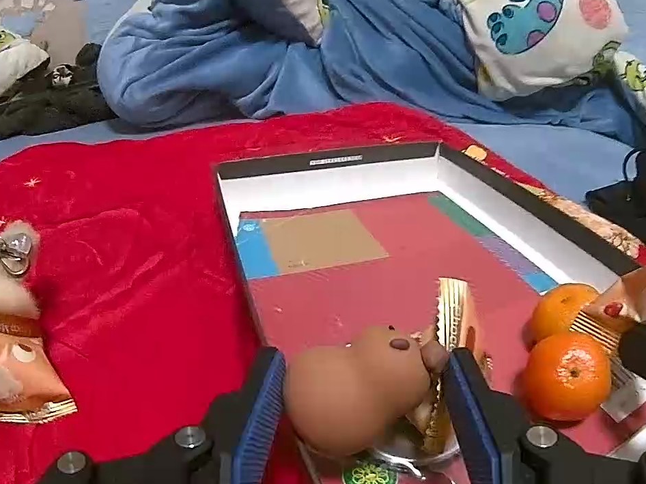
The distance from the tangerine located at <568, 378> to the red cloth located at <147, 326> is 0.210 metres.
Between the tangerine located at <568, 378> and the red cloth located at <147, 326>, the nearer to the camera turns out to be the tangerine.
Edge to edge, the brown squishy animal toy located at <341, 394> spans 0.027 metres.
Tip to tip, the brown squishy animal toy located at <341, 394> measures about 0.042 metres.
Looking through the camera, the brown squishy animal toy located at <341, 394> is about 0.105 metres away.
